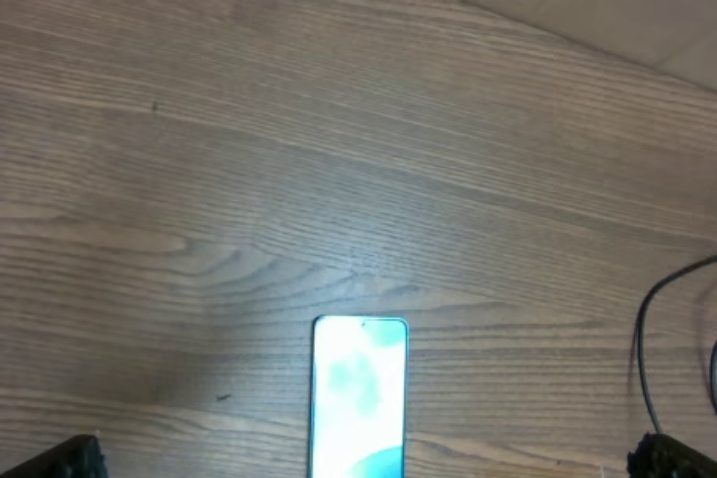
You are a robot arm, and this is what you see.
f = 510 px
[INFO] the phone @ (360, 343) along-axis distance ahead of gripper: 26.4 cm
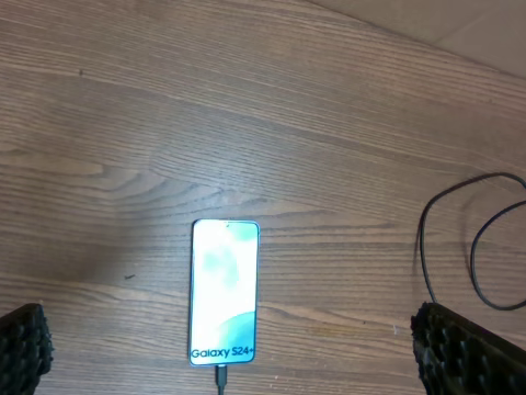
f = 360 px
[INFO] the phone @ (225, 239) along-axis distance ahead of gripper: 26.1 cm
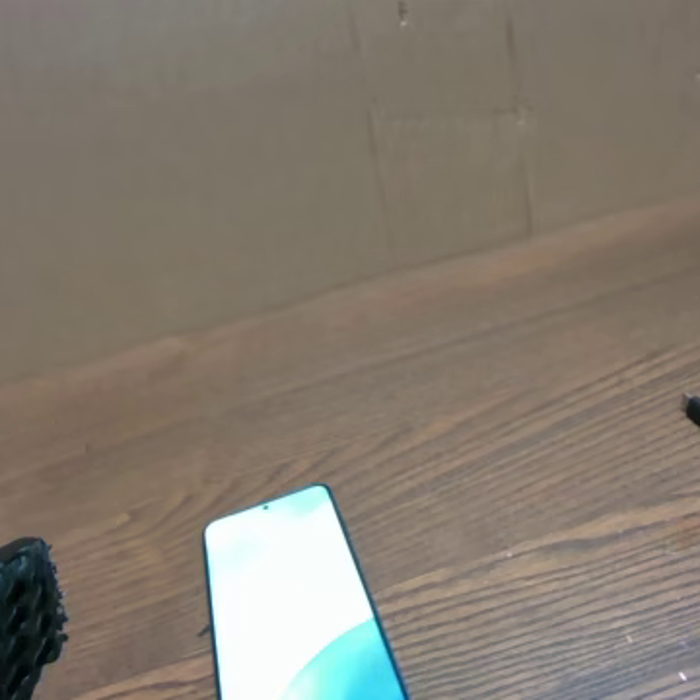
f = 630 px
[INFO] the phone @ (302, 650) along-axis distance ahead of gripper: 11.8 cm
